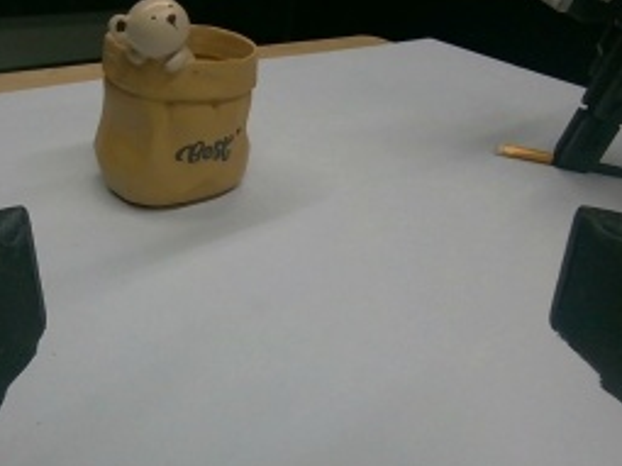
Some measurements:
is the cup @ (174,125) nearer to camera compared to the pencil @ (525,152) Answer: yes
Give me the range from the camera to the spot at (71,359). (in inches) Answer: 7 in
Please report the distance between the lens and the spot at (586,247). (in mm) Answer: 83 mm
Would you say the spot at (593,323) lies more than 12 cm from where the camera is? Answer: no
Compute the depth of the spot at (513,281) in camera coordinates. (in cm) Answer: 28 cm
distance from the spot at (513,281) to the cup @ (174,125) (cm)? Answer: 18 cm
